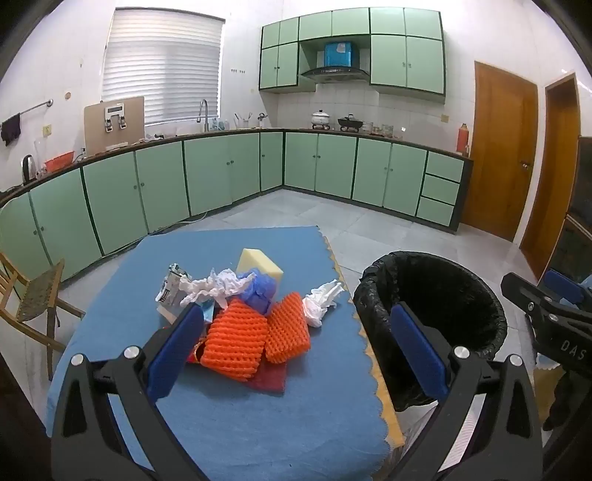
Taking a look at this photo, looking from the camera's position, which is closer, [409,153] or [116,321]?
[116,321]

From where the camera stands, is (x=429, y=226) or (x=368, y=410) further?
(x=429, y=226)

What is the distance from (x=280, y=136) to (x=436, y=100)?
188.4 cm

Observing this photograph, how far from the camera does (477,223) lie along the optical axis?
209.7 cm

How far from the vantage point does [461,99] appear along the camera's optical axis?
65.06 inches

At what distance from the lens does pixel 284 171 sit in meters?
2.780

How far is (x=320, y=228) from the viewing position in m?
1.876

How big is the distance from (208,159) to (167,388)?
206.4cm

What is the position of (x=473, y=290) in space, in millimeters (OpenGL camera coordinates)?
(433, -117, -430)

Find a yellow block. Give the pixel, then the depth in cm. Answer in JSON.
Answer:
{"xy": [259, 265], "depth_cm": 37.0}

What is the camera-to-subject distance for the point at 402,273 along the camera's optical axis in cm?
52.0

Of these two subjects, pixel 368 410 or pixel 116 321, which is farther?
pixel 116 321

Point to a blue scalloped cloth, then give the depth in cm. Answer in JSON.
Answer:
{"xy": [259, 426], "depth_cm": 20.4}

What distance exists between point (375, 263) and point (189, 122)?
2168mm

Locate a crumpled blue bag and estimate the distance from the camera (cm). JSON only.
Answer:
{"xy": [261, 291], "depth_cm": 32.5}

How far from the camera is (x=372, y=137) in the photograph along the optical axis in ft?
6.610

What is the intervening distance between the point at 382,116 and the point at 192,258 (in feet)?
8.763

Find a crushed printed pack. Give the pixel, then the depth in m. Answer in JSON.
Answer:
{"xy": [170, 289], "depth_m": 0.296}

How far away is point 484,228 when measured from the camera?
2051mm

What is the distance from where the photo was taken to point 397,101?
2.106 m

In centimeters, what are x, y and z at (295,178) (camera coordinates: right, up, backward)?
(-3.2, 79.0, -272.5)
